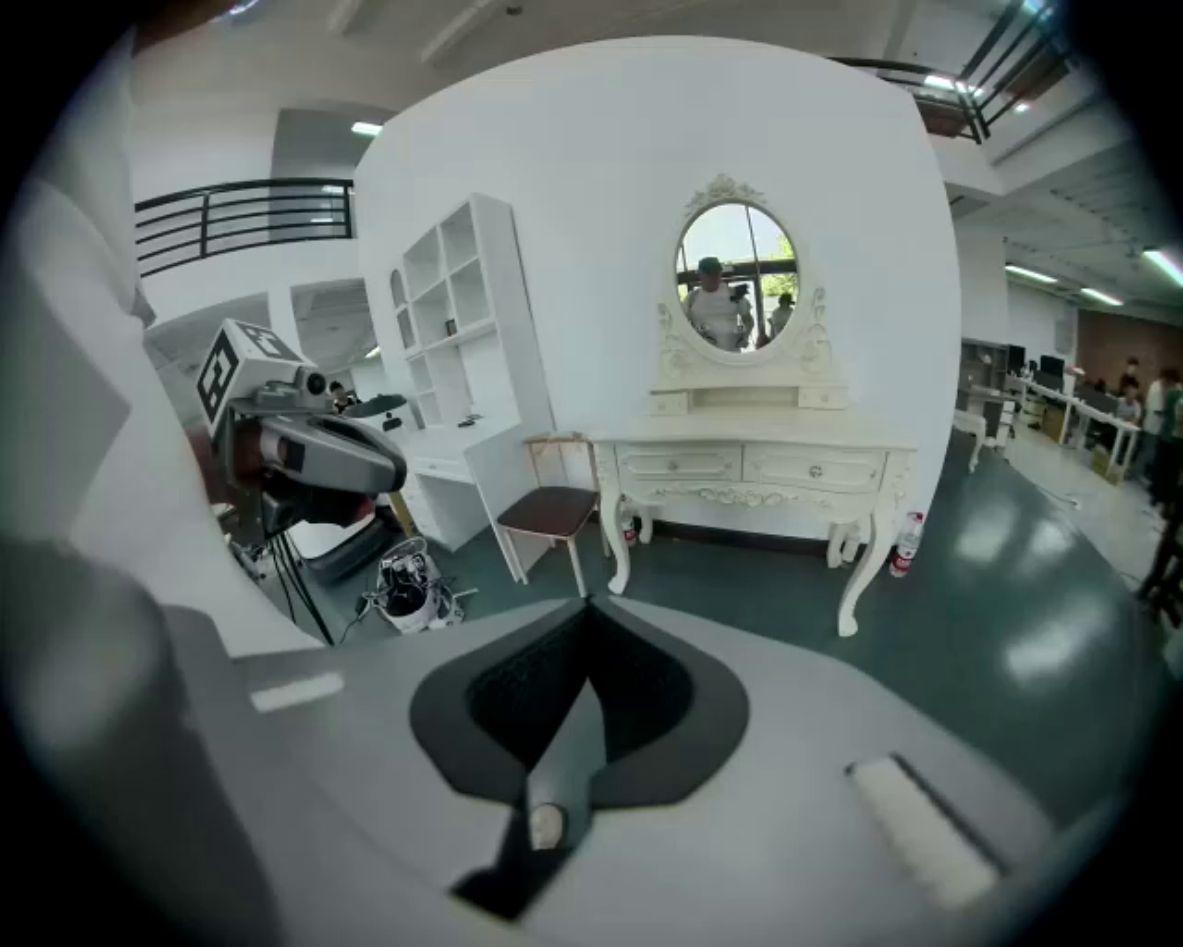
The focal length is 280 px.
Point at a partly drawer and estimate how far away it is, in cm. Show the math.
Pixel: (642, 461)
Opposite edges: (618, 461), (740, 461)
Size in the image = 740 - 618 = 122 px
Real size ~ 37.7 cm
Distance = focal length * real size / size in the image = 280 * 37.7 / 122 = 86.5 cm
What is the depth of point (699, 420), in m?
0.875
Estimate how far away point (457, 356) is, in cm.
163.0
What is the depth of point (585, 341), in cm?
126.9
